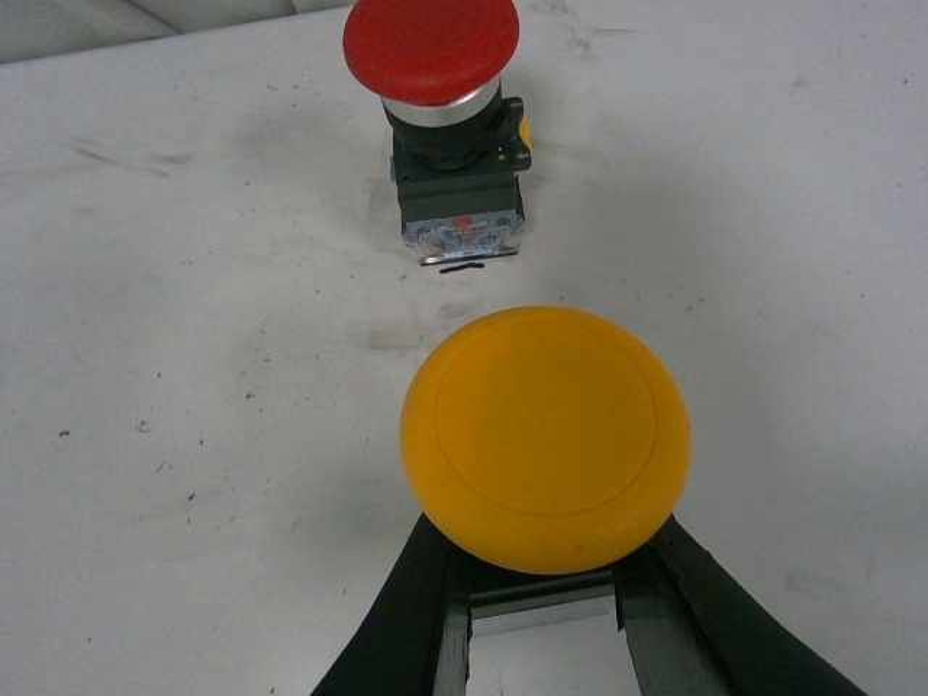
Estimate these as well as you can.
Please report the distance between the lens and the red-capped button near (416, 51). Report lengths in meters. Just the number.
0.121
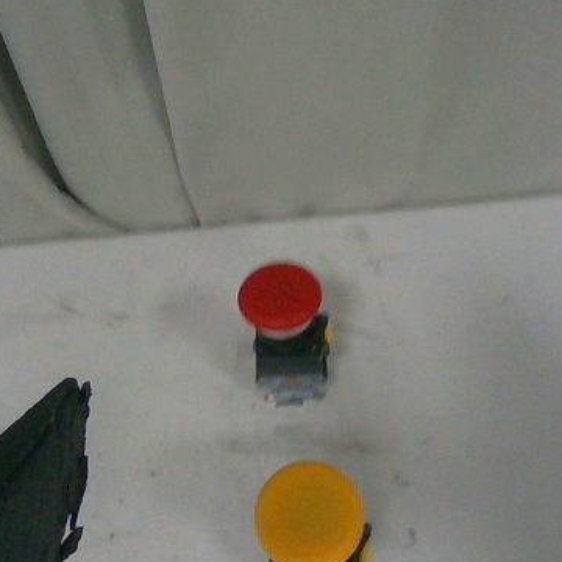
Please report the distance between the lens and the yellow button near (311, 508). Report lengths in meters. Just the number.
0.215
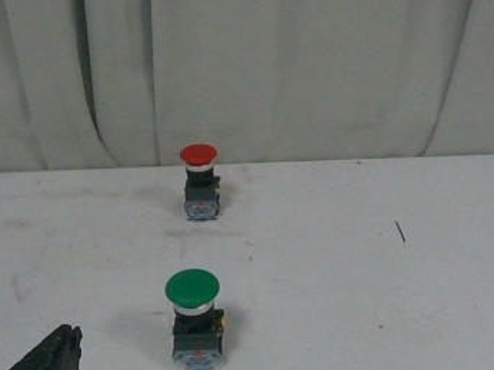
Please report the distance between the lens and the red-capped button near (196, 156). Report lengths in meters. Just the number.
0.577
